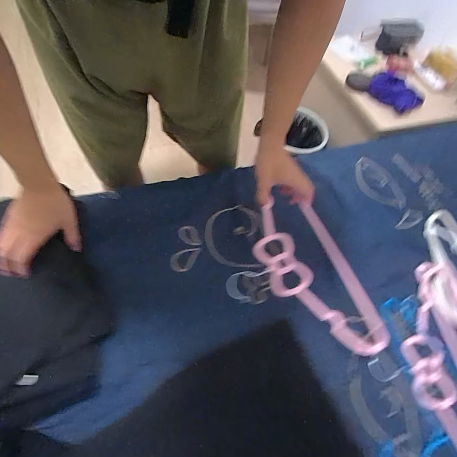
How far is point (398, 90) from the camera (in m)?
0.796
